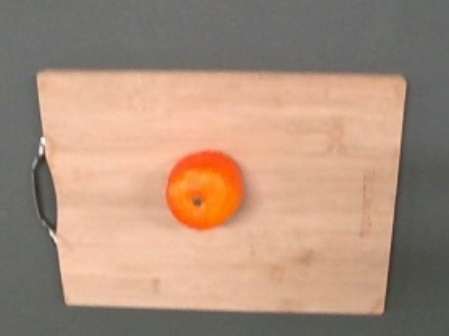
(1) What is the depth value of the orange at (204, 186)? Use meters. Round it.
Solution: about 0.54m
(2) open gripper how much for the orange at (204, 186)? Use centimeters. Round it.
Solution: about 7cm
